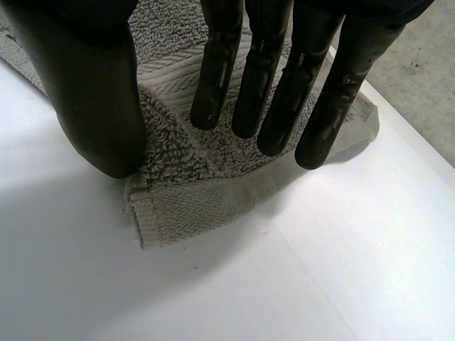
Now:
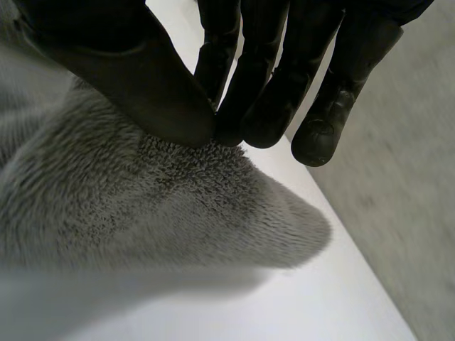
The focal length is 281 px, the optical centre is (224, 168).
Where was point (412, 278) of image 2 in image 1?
out of view
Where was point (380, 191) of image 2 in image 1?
[427, 51]
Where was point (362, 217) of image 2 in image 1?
[409, 87]
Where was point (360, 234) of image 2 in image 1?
[408, 107]
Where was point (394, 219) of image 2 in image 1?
[448, 78]
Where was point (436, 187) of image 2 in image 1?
out of view
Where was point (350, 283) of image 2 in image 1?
[405, 142]
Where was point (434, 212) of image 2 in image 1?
out of view
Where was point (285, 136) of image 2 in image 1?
hidden
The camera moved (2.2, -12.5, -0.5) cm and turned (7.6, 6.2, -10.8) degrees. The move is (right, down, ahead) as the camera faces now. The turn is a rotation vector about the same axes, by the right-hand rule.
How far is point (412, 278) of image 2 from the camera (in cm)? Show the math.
Same point in image 1: out of view, so can't triangulate
Depth by eye: about 54.6 cm
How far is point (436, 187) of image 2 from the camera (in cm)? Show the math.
Same point in image 1: out of view, so can't triangulate
Depth by eye: about 52.4 cm
